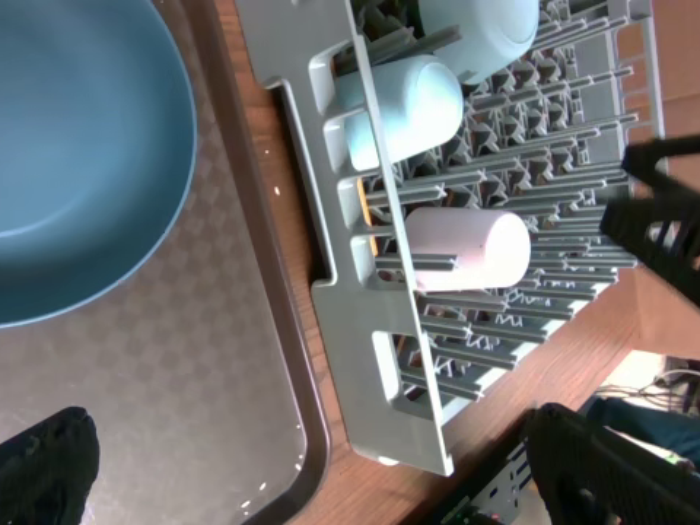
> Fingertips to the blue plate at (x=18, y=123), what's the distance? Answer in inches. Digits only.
9.8
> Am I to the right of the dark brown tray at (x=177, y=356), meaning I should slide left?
yes
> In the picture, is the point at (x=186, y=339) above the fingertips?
yes
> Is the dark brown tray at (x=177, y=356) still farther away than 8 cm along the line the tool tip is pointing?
yes
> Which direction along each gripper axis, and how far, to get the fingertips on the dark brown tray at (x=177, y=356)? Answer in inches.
left by 3.4, down by 4.7, forward by 7.2
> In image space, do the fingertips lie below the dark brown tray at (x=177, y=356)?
yes
